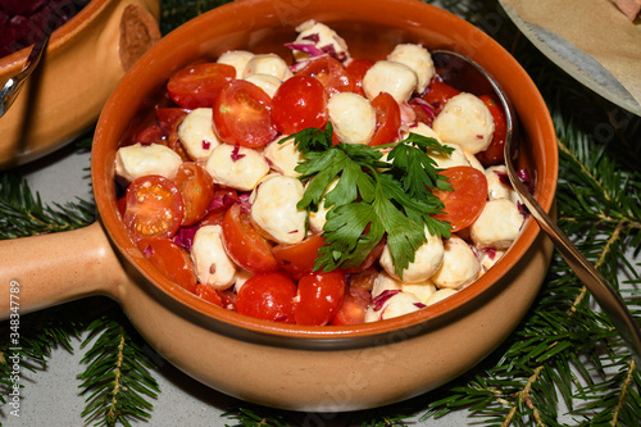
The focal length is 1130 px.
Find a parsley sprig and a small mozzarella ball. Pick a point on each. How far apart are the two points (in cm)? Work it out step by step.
Parsley sprig: at (371, 196), depth ~ 46.2 cm
Small mozzarella ball: at (146, 162), depth ~ 49.3 cm
Offset across the image ~ 9.8 cm
Depth offset = 49.3 - 46.2 = 3.1 cm
Total distance = sqrt(offset across the image**2 + depth offset**2) = sqrt(9.8**2 + 3.1**2) = 10.3 cm
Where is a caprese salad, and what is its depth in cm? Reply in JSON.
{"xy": [318, 182], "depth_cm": 46.6}
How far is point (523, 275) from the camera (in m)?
0.463
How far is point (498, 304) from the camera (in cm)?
45.6
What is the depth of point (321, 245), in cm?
46.5
